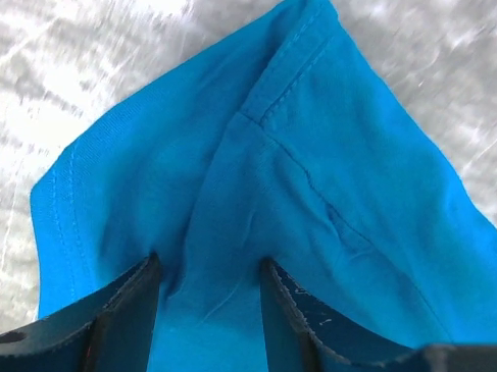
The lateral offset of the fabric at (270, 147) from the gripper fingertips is 2.1 cm right.
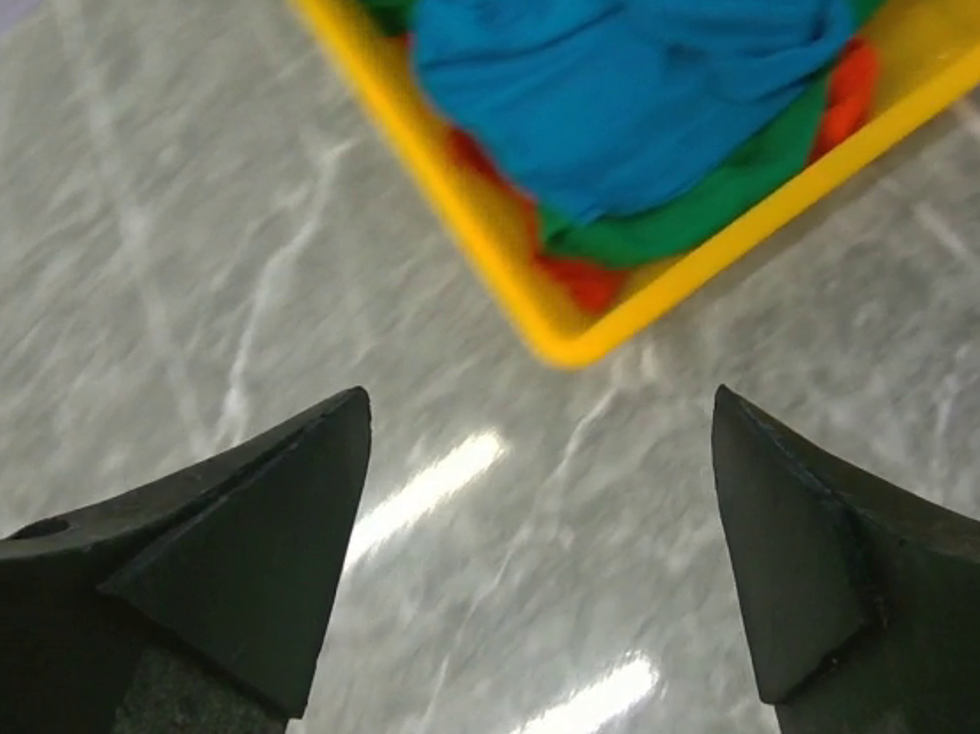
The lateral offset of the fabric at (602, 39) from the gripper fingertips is 2.0 cm right.
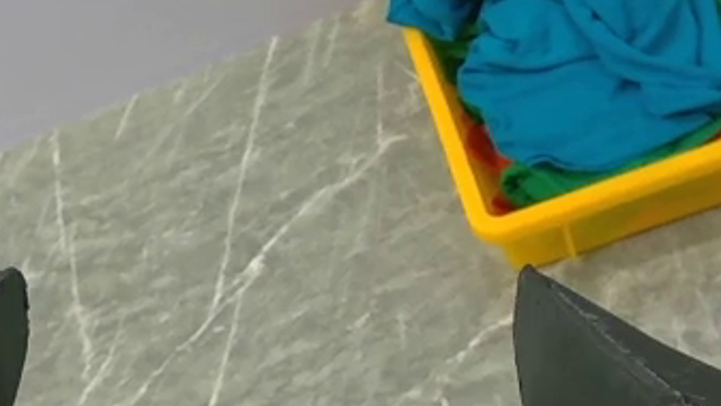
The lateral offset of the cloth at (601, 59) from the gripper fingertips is 19.0 cm right.
